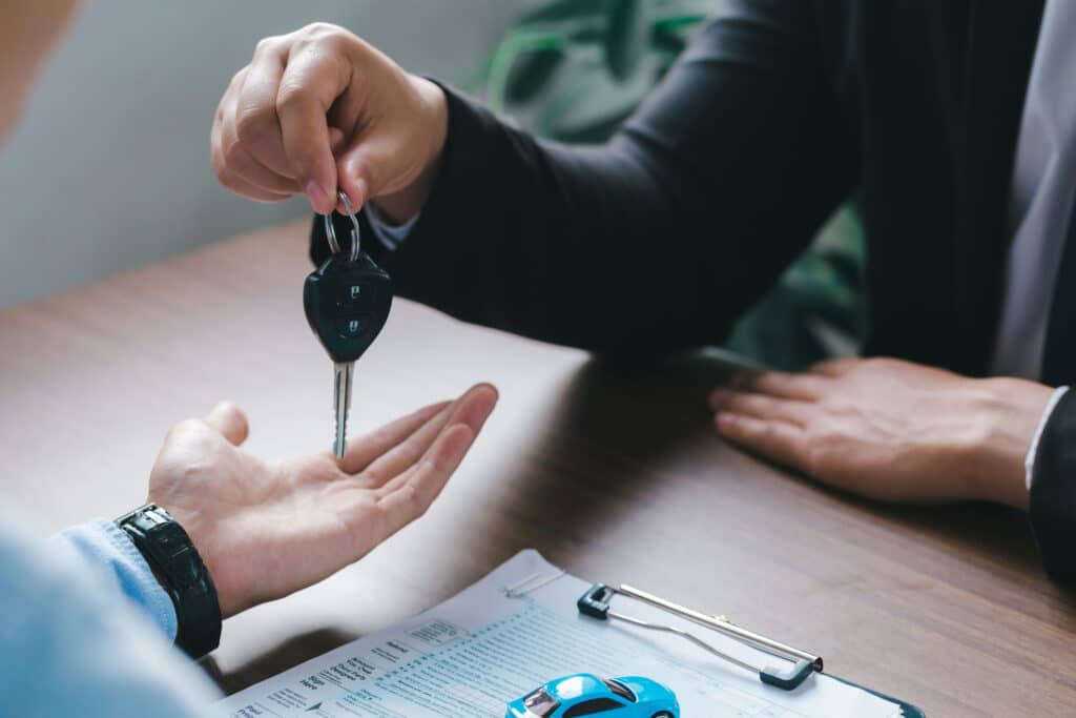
Can the hand, opened 2 centimetres, get around the car key at x=346, y=312?
1: No
2: Yes
1
Along its longest axis, how long is the metal key ring?
1: 1.8 centimetres
2: 1.1 centimetres
3: 3.0 centimetres
3
Between the car key at x=346, y=312 and the metal key ring at x=353, y=231, what's the distance?
1: 8.3 centimetres
2: 2.0 centimetres
3: 4.0 centimetres
3
